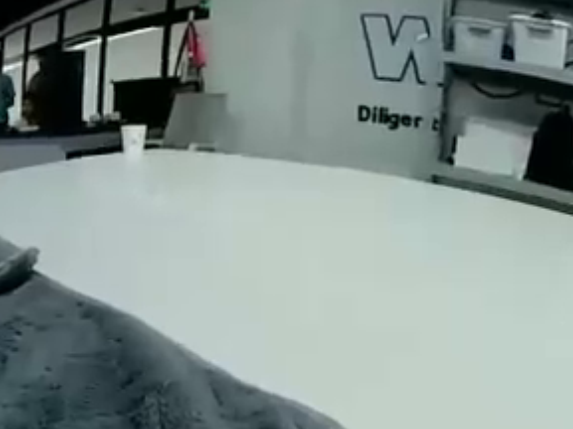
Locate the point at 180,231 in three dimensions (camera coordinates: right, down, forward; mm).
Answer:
(-113, 17, 440)

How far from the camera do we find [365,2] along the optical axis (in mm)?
2566

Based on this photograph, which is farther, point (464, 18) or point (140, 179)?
point (464, 18)

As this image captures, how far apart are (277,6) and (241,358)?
2.91 metres

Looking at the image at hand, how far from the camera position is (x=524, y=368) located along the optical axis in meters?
0.21

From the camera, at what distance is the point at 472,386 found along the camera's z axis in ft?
0.64

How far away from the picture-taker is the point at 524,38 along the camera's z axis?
64.55 inches

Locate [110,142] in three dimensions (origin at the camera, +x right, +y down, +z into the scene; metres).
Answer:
(-1.144, -0.501, 2.566)

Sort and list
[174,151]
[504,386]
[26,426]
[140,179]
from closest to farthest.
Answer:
[26,426] → [504,386] → [140,179] → [174,151]

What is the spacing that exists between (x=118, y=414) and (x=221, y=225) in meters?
0.33

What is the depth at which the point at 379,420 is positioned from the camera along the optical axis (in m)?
0.17

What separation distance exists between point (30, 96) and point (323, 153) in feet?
7.55

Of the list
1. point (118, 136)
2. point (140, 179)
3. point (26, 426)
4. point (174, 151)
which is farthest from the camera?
point (118, 136)

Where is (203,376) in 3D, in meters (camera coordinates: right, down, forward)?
(-0.039, 0.076, 0.185)

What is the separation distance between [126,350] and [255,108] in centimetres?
280.2

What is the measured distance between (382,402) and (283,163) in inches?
36.44

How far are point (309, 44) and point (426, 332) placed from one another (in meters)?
2.71

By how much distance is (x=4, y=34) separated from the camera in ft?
16.60

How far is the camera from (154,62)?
4063 millimetres

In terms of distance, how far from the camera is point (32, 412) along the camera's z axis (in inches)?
5.73

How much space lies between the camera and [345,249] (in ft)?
1.36

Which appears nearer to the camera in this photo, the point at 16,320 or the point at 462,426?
the point at 462,426

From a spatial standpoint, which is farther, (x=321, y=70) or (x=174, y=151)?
(x=321, y=70)
